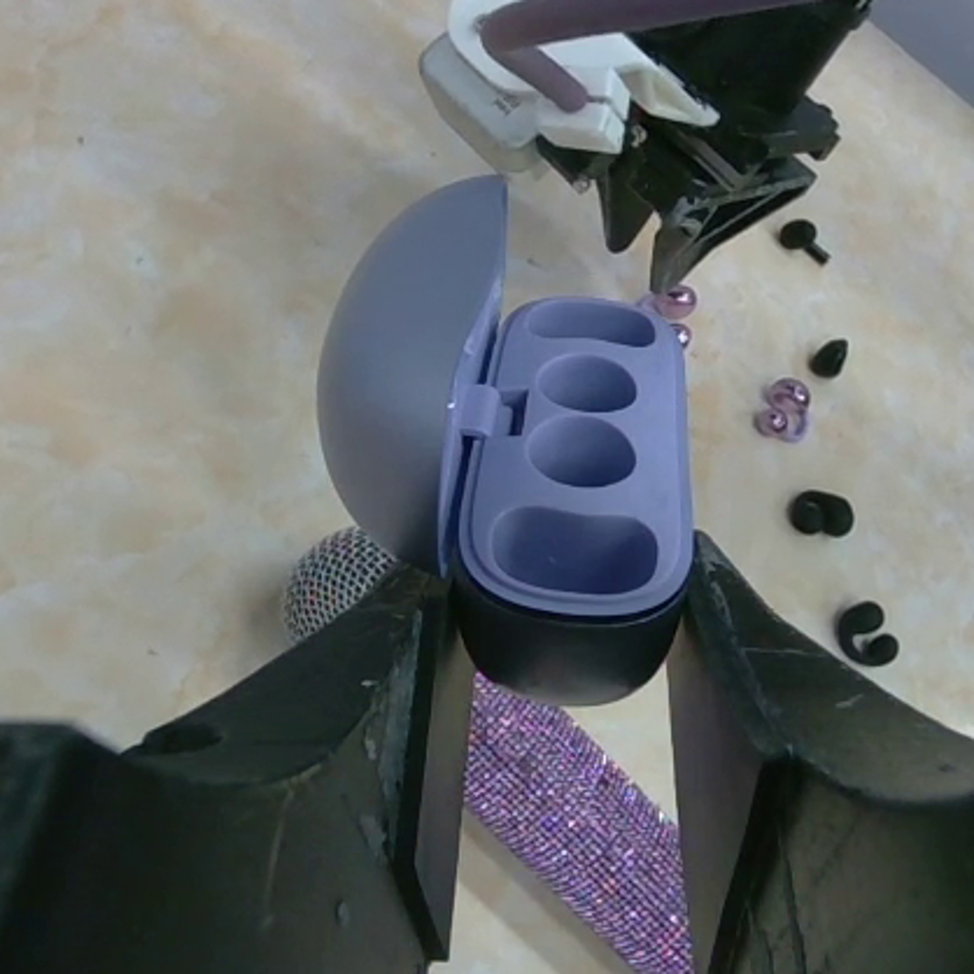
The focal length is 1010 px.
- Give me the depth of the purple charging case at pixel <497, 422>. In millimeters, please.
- 123 millimeters.
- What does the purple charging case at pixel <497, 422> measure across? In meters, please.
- 0.06 meters, roughly.
